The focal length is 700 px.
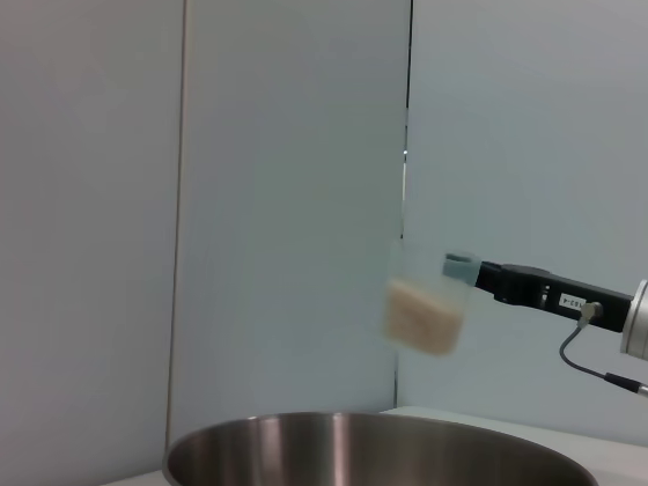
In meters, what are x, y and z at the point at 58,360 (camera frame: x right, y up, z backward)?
(-0.207, -0.092, -0.552)

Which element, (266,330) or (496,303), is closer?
(266,330)

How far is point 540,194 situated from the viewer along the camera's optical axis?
0.858 meters

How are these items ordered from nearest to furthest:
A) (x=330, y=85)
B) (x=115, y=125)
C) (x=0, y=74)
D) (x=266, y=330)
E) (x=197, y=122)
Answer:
(x=0, y=74) → (x=115, y=125) → (x=197, y=122) → (x=266, y=330) → (x=330, y=85)

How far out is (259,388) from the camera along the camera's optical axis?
0.733 m

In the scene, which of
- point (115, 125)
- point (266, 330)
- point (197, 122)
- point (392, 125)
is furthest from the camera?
point (392, 125)

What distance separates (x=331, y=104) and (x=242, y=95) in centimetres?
14.6

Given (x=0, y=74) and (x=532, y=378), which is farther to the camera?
(x=532, y=378)

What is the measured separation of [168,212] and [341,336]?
11.78 inches

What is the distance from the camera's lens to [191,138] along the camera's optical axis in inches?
25.89

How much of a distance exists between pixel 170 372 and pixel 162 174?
179 mm

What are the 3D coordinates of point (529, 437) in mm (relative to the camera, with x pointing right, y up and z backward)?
(232, -220, -797)

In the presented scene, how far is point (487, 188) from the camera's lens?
89.4 centimetres

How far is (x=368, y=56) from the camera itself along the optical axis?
2.902 ft

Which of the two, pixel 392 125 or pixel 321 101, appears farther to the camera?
pixel 392 125

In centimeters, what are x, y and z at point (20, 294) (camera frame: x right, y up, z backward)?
(-22.6, -3.9, -52.8)

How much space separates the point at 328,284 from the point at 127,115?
321mm

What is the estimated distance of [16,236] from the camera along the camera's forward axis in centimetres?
52.5

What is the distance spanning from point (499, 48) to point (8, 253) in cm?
63.9

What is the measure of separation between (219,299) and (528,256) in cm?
39.5

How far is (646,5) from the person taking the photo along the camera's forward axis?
807 millimetres

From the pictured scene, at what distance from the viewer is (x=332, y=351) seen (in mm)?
831

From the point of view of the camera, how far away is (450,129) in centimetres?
92.5
